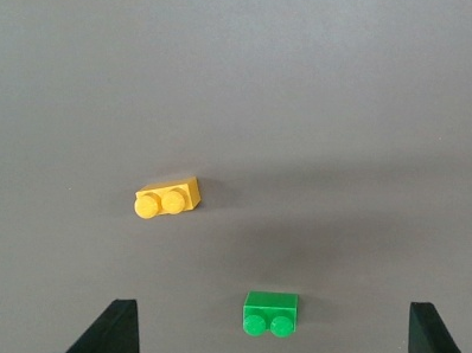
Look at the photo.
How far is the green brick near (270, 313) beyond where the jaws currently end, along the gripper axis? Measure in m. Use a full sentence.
The approach depth from the fingertips to the green brick near (270, 313) is about 0.362 m.
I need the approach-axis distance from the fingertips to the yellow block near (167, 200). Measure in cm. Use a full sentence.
To be level with the yellow block near (167, 200), the gripper must still advance 34.8 cm.
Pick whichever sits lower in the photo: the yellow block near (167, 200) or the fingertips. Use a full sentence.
The fingertips are lower in the photo.
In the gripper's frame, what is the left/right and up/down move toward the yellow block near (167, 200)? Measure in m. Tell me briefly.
Move 0.144 m left and 0.038 m down.
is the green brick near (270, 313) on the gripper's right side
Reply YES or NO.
NO.
